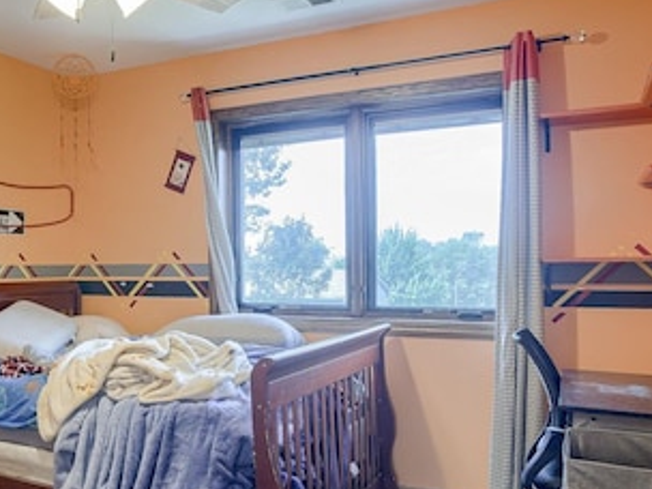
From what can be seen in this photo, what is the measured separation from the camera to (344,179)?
4.00 meters

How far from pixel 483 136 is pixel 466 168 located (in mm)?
183

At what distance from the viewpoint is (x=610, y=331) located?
3479 millimetres

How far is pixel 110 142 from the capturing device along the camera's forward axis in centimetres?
443

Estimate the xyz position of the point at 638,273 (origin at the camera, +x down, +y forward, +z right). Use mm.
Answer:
(142, 3437, 1367)

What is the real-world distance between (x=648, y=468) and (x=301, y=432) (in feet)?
3.57

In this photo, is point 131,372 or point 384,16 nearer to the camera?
point 131,372

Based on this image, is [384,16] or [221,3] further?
[384,16]

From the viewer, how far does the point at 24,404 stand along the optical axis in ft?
8.99

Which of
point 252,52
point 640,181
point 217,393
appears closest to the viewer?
point 217,393

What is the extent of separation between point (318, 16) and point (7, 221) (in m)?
2.19

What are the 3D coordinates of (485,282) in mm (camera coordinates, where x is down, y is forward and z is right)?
(201, 3746, 787)

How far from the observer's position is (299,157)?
4136 millimetres

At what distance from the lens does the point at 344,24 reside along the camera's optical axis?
3902 mm

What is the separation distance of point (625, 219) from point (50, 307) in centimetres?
318

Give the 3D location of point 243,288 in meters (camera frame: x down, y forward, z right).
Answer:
(0.27, 4.20, -0.52)

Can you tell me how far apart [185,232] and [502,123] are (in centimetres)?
190

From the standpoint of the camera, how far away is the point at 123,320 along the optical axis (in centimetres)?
437

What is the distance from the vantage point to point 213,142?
412cm

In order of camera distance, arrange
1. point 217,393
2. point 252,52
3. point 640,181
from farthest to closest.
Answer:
point 252,52, point 640,181, point 217,393

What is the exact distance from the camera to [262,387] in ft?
7.38

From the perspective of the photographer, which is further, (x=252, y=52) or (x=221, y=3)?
(x=252, y=52)

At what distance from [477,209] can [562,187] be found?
409 mm
